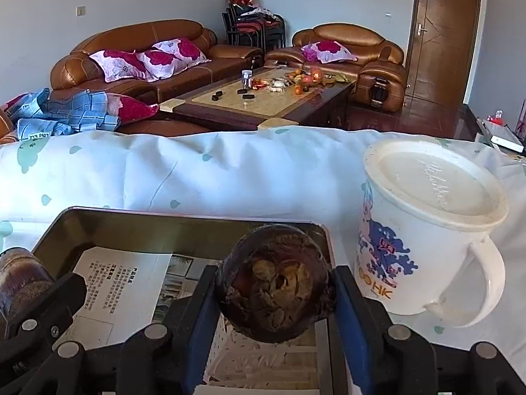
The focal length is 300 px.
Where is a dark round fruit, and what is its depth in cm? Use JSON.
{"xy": [275, 286], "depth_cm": 9.7}
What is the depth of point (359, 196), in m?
0.261
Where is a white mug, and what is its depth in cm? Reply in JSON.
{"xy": [431, 208], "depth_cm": 14.0}
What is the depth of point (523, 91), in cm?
187.3
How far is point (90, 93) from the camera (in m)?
1.286
